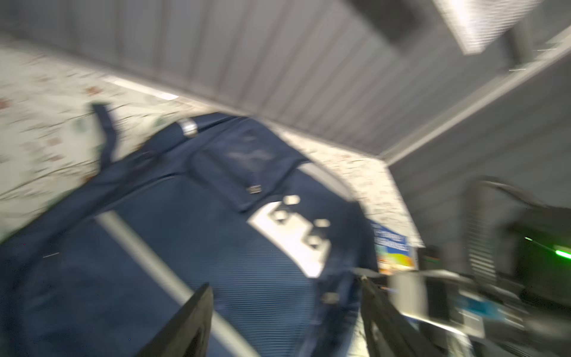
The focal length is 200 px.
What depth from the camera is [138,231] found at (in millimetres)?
224

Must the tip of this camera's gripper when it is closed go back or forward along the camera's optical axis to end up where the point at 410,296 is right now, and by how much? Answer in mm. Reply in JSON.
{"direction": "forward", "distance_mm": 69}

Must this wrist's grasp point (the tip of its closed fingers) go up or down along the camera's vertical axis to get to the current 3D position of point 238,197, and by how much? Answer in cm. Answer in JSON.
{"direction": "up", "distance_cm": 2.3}

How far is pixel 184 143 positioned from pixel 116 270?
0.175 m

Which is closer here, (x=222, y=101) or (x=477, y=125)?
(x=222, y=101)

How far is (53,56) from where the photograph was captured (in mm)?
306

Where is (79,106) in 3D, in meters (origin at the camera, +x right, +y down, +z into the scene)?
(-0.298, -0.096, 0.289)

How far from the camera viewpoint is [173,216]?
0.247 m

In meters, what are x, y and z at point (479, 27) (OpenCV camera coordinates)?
(0.288, -0.209, 0.296)

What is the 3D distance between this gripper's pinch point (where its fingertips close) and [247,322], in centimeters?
14.9

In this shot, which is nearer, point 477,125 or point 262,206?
point 262,206

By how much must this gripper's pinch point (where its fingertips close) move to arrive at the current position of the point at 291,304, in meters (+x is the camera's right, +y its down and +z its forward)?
(0.008, 0.089, 0.142)

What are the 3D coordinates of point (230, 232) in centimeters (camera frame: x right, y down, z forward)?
(-7.6, 6.9, 27.4)

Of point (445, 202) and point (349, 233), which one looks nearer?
point (349, 233)

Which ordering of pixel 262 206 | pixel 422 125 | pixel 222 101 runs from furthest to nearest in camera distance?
pixel 422 125
pixel 222 101
pixel 262 206

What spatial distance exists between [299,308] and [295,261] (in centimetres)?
5.5

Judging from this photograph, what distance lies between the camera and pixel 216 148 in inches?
12.77

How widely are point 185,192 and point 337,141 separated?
1.817 ft

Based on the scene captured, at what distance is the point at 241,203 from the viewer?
30.4 centimetres

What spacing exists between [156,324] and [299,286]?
0.156 m

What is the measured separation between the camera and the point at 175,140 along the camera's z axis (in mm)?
310

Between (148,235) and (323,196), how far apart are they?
0.903 ft

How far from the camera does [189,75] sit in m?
0.407

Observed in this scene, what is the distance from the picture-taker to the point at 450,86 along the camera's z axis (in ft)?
1.881

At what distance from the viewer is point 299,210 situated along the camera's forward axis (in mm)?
342

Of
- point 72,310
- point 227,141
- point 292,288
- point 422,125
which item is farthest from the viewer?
point 422,125

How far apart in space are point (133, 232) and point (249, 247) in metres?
0.134
